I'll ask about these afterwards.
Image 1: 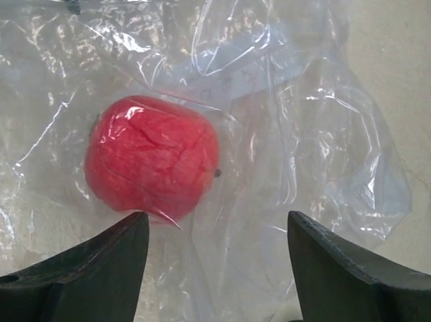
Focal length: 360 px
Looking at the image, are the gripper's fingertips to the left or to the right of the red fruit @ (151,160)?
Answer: right
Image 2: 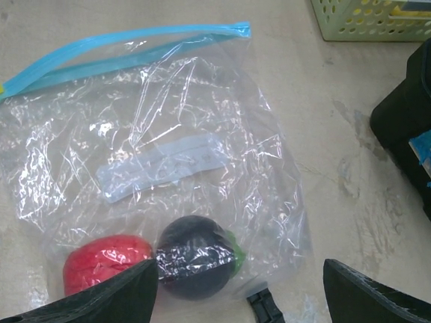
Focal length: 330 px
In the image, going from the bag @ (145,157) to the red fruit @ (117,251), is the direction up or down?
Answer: down
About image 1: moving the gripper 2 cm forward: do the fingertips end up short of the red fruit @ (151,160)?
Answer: yes
